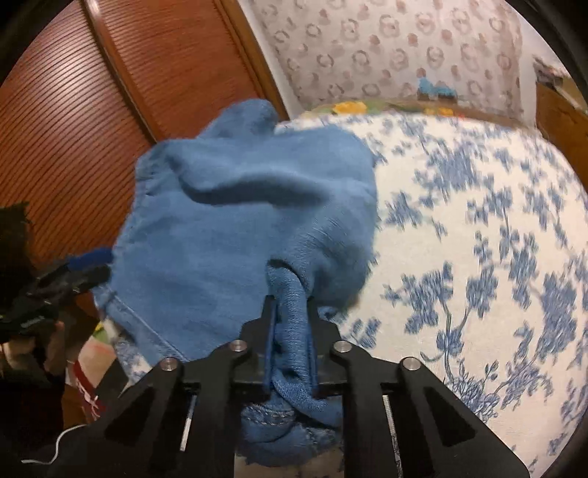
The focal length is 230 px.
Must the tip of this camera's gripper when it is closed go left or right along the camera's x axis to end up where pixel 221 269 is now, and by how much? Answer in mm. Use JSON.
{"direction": "left", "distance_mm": 48}

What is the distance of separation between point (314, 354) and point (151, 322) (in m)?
0.133

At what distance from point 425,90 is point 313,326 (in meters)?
2.005

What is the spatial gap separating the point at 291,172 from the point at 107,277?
18.5 centimetres

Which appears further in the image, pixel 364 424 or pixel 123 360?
pixel 123 360

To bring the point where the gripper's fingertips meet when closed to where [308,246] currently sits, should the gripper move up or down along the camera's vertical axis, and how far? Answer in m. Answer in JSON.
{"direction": "up", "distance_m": 0.035}

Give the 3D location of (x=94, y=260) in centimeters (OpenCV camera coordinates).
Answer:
(-21.5, 1.8, 18.1)

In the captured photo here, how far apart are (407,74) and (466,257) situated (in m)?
1.992

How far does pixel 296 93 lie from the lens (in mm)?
1911

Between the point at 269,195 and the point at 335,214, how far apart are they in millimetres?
65

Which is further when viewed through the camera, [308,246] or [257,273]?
[257,273]

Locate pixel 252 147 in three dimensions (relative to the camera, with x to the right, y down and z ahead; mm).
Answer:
(-40, -106, 231)

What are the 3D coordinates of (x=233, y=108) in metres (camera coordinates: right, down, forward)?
(-0.116, -0.283, 0.404)

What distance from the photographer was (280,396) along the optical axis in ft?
0.278

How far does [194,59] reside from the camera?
714 millimetres

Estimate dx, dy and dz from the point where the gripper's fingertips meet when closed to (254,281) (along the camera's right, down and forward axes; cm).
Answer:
(-2.3, -1.3, 1.2)

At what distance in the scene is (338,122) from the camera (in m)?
0.327

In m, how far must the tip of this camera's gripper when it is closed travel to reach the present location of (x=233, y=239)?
0.068

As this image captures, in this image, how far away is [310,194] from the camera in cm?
15.1

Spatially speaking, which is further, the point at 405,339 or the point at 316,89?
the point at 316,89

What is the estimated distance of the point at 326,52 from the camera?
56.01 inches

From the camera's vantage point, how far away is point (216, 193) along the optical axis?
195 mm

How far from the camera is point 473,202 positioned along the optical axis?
145 millimetres

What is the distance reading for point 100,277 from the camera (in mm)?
147

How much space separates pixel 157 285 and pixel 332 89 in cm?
219.8

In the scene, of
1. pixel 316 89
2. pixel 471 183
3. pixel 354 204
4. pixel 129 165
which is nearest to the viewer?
pixel 354 204

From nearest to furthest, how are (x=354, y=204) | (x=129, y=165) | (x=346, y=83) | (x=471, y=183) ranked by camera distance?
(x=354, y=204)
(x=471, y=183)
(x=129, y=165)
(x=346, y=83)
